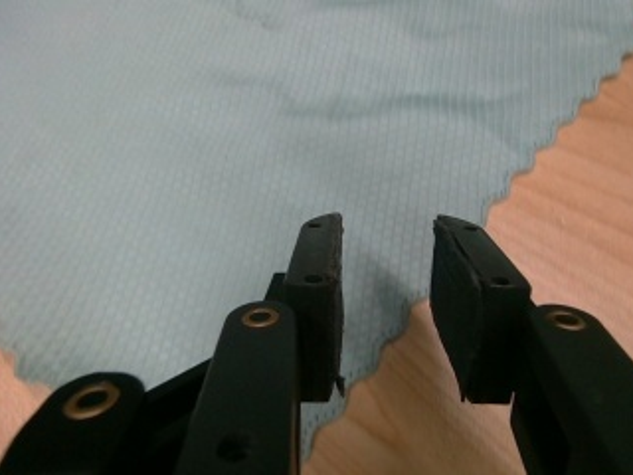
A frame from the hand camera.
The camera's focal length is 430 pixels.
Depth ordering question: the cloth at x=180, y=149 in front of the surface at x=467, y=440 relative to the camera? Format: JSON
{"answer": false}
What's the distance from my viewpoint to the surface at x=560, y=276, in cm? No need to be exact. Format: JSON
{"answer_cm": 12}
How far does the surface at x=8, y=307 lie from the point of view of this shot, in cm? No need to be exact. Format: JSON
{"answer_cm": 13}
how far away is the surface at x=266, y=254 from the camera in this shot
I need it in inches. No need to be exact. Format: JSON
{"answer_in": 5}
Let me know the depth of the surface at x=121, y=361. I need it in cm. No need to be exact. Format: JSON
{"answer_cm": 12}
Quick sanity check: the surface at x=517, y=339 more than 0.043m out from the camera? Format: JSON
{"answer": true}
